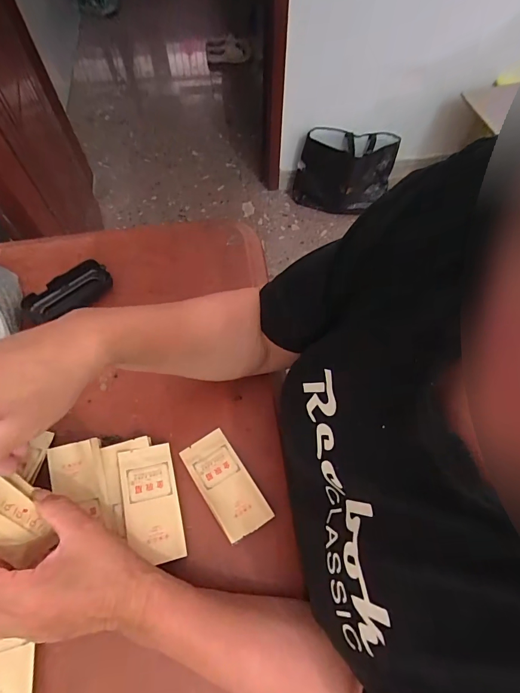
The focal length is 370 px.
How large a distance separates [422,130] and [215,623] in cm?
158.8

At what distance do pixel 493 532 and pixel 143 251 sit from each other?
48.3 centimetres

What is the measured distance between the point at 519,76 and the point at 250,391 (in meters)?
1.513

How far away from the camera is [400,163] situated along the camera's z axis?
146.6 centimetres

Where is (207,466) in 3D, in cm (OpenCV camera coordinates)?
(-5.7, 12.9, 40.2)

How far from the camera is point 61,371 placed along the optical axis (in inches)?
9.49

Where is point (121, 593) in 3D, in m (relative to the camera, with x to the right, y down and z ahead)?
(-0.104, 0.186, 0.282)

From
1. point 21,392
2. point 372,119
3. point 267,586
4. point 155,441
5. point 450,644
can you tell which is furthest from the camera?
point 372,119

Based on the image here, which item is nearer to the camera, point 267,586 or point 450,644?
point 450,644

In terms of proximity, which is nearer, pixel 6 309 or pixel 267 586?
pixel 267 586

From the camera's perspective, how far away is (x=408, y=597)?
0.200m

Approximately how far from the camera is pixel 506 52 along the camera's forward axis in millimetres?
1115

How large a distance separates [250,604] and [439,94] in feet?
4.963

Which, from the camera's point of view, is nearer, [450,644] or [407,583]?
[450,644]

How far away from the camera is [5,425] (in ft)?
0.768

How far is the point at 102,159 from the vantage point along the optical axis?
1655mm

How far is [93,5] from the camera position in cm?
203.8

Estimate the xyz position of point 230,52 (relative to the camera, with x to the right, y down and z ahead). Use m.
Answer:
(-0.168, -1.672, 2.125)

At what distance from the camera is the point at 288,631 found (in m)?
0.302

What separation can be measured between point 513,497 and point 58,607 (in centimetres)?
29.8

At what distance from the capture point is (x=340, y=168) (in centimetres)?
133.1

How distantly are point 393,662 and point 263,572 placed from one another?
0.182m

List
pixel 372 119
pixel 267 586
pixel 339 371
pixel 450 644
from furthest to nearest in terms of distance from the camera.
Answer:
pixel 372 119 → pixel 267 586 → pixel 339 371 → pixel 450 644
